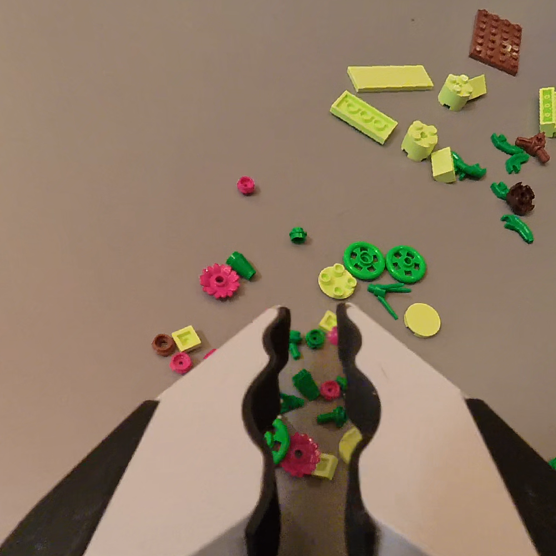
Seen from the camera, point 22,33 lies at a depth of 242 mm.
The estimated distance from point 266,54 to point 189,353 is 176 mm.
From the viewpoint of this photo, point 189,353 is 166 mm away.
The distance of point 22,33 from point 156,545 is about 250 mm.
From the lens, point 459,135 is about 259 mm away.
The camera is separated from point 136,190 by 204 mm.
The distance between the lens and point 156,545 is 62 mm.
